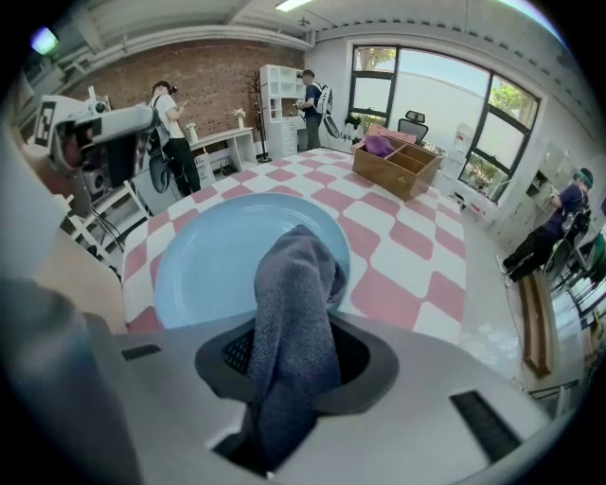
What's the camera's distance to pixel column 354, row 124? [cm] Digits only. 257.6
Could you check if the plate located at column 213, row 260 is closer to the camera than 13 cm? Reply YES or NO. NO.
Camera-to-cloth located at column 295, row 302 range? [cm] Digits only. 7.3
